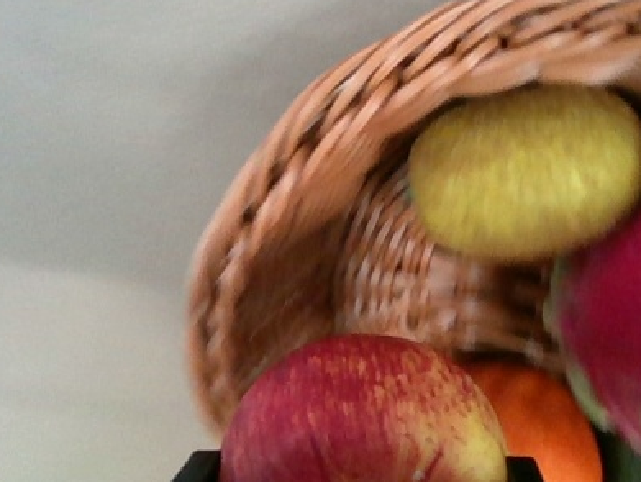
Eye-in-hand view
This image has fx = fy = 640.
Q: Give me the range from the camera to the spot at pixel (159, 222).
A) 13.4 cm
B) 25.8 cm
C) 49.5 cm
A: B
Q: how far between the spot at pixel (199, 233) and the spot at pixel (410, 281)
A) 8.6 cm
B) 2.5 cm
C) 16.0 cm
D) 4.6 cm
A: A
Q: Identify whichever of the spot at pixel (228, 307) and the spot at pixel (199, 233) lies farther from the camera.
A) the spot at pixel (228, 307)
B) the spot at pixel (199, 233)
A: B
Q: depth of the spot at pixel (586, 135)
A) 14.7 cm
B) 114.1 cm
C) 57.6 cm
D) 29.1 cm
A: A
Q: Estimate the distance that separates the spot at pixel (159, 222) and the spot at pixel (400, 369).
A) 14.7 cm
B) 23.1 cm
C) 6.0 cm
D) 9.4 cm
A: A
